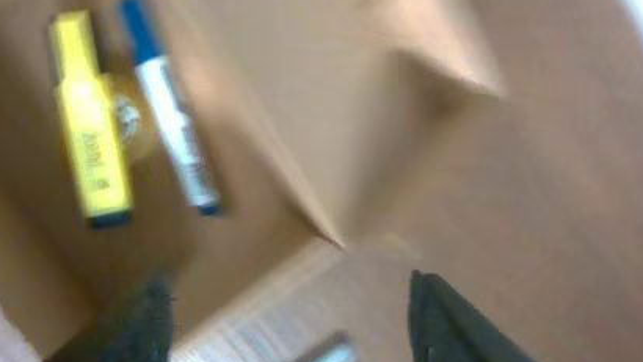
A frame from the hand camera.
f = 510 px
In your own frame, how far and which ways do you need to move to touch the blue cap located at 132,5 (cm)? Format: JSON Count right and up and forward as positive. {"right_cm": -10.1, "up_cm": 0.1, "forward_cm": 23.9}
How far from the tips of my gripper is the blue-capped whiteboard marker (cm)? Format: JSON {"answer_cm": 24.2}
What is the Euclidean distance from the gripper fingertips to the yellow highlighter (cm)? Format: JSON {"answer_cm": 21.6}
